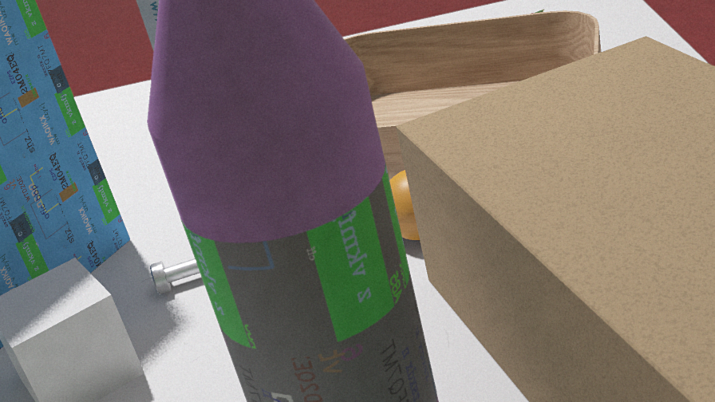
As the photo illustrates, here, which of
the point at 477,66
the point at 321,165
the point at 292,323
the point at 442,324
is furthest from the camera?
the point at 477,66

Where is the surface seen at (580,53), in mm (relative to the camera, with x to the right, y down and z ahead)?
(163, -108, 685)

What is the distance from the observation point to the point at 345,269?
317 mm

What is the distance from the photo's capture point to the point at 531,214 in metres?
0.379

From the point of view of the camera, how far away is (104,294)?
48.1 cm

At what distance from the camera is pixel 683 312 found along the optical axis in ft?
1.017

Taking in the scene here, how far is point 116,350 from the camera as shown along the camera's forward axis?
0.492 m

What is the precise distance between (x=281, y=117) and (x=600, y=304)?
12.8 centimetres

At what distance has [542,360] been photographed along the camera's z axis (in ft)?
1.277

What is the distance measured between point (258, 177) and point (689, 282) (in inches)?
5.99

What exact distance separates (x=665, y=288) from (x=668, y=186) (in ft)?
0.219

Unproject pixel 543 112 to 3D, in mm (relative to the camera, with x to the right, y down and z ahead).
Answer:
(89, -43, 452)

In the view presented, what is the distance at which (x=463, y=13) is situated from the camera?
871 mm

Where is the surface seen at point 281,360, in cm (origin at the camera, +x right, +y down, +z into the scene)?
(-2.7, 5.6, 33.2)

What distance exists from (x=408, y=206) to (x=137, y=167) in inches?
11.13

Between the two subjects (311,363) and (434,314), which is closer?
(311,363)

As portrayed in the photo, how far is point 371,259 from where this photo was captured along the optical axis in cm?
32.3

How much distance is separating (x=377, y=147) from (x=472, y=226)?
10.6cm

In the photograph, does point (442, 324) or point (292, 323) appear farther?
point (442, 324)

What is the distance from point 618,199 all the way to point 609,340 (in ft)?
0.254

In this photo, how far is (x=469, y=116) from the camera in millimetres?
465

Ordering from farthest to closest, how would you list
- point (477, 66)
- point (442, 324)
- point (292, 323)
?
point (477, 66), point (442, 324), point (292, 323)
